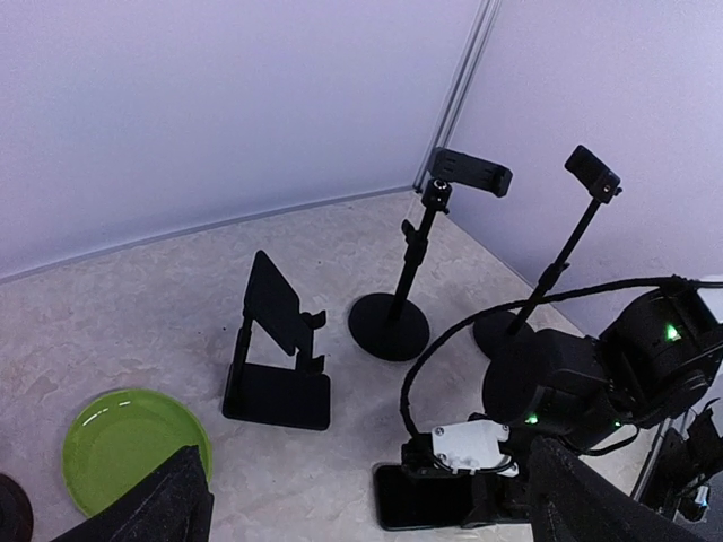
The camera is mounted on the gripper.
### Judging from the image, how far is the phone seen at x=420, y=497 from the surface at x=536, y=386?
0.216 meters

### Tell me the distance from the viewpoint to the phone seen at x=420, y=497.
0.357 meters

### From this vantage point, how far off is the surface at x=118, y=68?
0.380 meters

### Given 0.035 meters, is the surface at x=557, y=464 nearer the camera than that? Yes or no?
no

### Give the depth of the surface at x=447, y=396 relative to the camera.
0.475 meters

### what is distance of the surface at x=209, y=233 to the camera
0.594 meters

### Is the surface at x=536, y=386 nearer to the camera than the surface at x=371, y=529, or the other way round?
the surface at x=536, y=386

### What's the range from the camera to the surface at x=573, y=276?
0.725 meters

